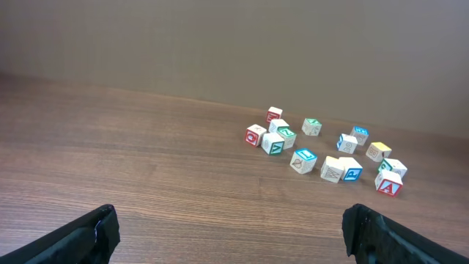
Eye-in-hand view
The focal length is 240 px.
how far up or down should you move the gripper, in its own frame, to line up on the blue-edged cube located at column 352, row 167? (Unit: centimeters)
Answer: Down by 16.0 centimeters
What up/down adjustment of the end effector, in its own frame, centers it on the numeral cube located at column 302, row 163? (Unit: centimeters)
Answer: Down by 15.4 centimeters
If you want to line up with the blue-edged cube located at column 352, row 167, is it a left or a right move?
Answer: Right
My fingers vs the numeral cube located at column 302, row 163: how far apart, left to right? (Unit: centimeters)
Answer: Right by 11.4 centimeters
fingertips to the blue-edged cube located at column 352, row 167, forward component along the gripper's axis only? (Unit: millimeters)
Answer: 267 millimeters
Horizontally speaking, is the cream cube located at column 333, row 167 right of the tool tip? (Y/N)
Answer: Y
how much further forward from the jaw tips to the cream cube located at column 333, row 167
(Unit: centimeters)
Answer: 26.1 centimeters
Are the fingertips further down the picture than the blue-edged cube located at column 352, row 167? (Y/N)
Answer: Y
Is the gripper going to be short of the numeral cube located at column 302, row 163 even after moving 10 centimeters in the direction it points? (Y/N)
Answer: Y
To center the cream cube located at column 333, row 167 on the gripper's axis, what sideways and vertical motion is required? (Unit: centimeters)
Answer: Right by 16.4 centimeters and down by 15.5 centimeters
